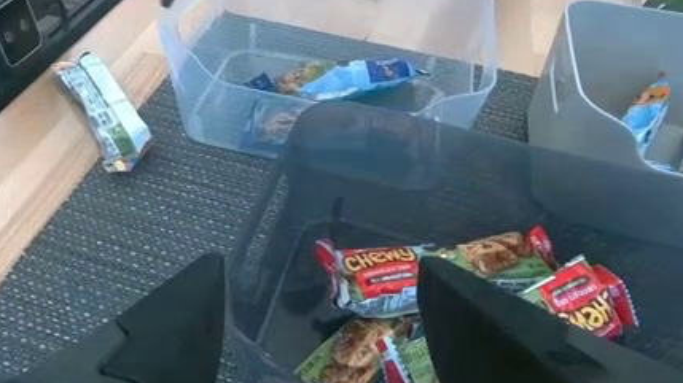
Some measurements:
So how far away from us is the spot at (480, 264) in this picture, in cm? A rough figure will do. 24 cm
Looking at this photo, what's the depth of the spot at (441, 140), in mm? 263 mm
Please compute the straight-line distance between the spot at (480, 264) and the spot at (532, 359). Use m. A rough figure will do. 0.18 m
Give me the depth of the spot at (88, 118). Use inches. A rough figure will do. 13 in
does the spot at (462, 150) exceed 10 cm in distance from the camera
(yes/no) yes
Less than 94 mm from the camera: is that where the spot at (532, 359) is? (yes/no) yes
